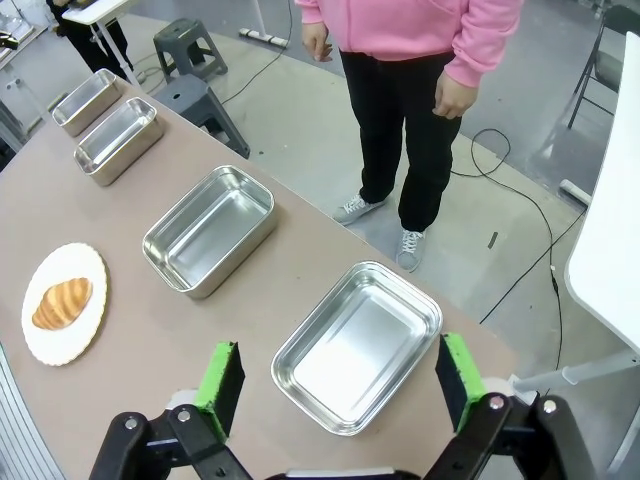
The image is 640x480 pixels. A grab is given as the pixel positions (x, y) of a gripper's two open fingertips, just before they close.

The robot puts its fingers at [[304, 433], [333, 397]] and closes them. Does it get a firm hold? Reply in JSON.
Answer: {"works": true}

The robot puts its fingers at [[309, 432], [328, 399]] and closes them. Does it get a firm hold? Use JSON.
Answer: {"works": true}

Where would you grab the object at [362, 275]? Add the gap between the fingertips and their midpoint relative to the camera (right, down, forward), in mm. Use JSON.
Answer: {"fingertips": [[382, 364], [421, 387]], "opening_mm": 53, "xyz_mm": [94, 149, 393]}

